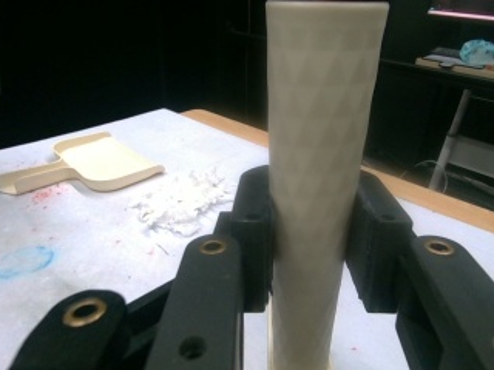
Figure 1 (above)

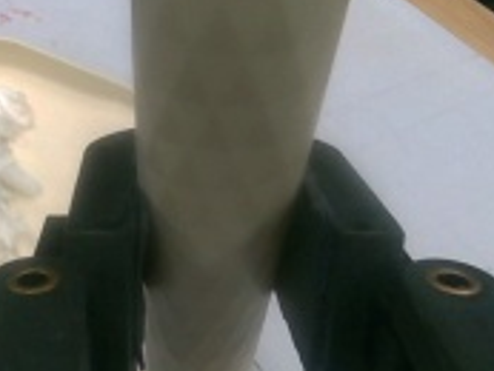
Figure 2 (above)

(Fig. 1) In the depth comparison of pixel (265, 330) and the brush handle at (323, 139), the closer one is the brush handle at (323, 139).
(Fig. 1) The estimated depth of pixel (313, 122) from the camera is 3 inches.
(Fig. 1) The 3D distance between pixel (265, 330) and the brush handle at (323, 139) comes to 9 inches.
